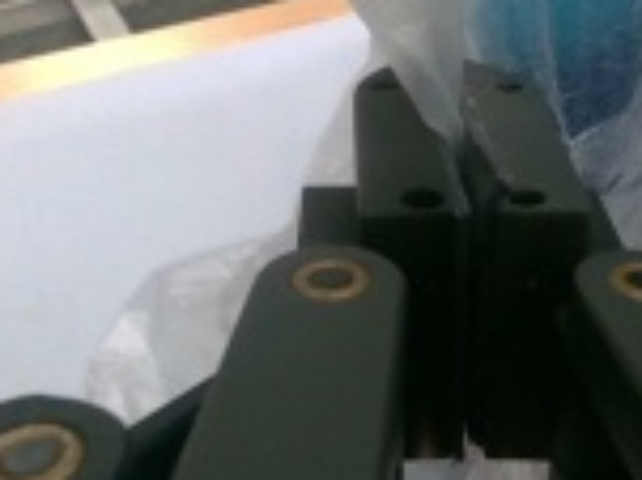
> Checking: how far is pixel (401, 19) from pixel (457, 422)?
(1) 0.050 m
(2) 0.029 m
(1)
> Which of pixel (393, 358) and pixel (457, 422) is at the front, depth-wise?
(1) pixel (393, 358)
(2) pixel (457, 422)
(1)
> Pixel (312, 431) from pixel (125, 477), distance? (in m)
0.013 m
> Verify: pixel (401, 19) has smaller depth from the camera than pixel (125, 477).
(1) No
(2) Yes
(1)
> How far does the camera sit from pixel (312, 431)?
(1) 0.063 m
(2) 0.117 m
(1)
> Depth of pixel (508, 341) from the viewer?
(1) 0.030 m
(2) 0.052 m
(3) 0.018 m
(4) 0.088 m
(4)
